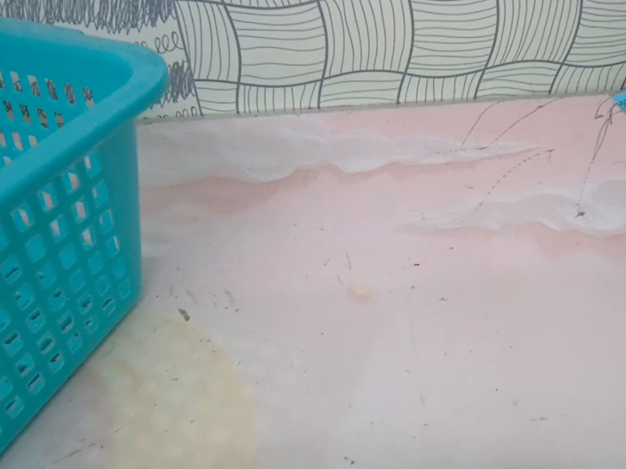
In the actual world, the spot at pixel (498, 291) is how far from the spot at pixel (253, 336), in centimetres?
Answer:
Around 12.7 cm.
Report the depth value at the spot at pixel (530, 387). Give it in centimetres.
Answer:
Around 20.7 cm.
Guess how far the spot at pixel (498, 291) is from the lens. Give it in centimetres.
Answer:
Around 25.0 cm.
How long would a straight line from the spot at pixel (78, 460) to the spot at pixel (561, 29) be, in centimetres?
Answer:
Around 43.4 cm.
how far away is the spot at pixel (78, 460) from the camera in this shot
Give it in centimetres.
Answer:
Around 20.3 cm.
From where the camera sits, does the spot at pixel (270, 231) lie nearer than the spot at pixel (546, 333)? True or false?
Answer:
False.
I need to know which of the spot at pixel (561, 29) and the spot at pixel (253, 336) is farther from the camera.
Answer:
The spot at pixel (561, 29).
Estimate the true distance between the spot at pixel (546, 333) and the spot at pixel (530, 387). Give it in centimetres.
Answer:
Around 3.3 cm.
